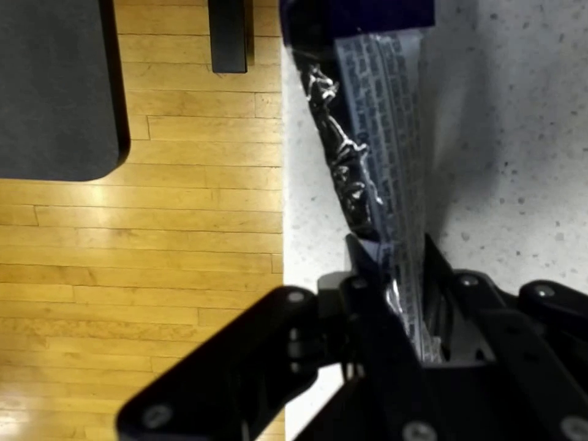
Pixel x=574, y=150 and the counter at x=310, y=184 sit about 9.7 centimeters from each other.
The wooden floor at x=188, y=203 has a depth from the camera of 113.6 centimeters.
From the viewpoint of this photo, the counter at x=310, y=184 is 17.3 centimeters away.
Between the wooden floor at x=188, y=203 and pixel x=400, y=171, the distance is 104.6 centimeters.
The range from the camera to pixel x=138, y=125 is 106.1 centimeters.
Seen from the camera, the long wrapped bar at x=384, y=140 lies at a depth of 13.0 centimeters.
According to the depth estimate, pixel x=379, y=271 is 14.1 centimeters from the camera.
